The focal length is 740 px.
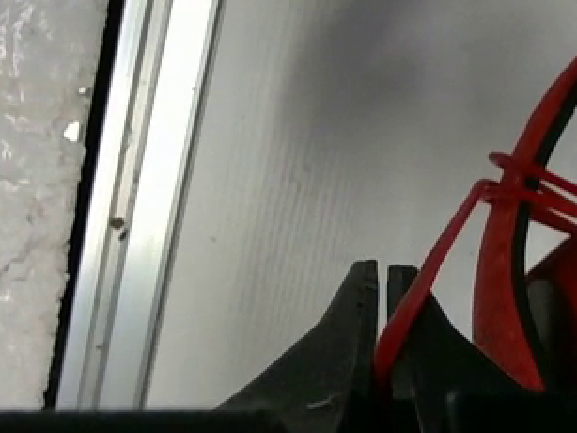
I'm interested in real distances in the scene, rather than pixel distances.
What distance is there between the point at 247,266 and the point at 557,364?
0.19m

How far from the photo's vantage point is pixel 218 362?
1.213 feet

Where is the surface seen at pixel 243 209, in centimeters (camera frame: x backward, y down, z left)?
(-34.4, -0.4, 2.0)

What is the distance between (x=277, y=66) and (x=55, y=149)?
98 mm

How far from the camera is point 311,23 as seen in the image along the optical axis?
317mm

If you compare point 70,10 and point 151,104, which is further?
point 151,104

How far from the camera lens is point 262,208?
13.57 inches

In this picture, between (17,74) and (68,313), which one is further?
(68,313)

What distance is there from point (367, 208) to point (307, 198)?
1.16 inches

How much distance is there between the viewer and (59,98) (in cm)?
31.1

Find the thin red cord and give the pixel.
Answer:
(436, 256)

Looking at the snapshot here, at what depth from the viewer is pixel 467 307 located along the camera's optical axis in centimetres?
38.1

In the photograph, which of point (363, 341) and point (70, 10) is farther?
point (70, 10)

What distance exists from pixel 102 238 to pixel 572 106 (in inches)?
8.41

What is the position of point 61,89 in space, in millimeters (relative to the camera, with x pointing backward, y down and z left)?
(-310, -52, 91)

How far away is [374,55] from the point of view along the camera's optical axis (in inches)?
12.82

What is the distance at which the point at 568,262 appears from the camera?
197 millimetres

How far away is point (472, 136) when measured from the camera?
1.136ft
